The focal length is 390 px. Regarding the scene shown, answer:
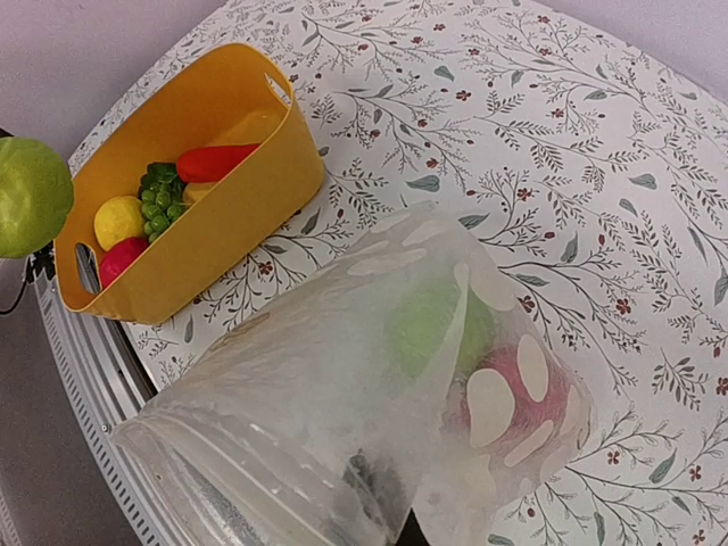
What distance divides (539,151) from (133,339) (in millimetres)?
500

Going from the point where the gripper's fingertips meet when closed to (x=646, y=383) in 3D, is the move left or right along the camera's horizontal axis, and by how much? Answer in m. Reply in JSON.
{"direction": "right", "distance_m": 0.231}

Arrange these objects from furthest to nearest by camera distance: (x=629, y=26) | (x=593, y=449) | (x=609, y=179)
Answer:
1. (x=629, y=26)
2. (x=609, y=179)
3. (x=593, y=449)

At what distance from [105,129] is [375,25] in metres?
0.545

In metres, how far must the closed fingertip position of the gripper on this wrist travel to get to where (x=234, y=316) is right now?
0.314

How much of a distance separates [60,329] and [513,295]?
60.6cm

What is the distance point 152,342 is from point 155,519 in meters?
0.204

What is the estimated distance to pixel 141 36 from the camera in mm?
618

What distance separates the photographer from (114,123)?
23.64 inches

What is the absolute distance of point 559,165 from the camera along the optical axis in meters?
0.338

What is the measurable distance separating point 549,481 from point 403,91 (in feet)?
1.392

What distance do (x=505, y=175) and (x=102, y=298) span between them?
0.391m

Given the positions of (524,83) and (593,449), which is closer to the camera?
(593,449)

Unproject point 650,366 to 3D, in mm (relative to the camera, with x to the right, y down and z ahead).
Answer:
(237, 80, 257)

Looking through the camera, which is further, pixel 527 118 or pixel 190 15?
pixel 190 15

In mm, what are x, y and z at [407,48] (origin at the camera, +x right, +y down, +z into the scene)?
(55, -289, 446)

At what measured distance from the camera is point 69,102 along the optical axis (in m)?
0.588

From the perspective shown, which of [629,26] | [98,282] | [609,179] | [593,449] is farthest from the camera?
[98,282]

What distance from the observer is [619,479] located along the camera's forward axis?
0.234 metres

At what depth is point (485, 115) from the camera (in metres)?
0.379

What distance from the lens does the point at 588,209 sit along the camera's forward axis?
31.6cm

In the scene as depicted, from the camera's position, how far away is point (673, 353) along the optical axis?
0.253 meters

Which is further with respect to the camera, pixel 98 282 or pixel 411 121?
pixel 98 282

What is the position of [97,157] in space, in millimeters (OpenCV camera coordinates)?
(-324, -137, 377)

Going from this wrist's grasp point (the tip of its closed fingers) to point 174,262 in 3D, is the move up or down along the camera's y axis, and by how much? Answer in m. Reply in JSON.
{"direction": "up", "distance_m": 0.060}

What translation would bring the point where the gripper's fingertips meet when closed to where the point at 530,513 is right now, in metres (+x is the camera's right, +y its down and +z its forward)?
(0.130, 0.140, 0.154)

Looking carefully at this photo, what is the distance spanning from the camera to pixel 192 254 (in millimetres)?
327
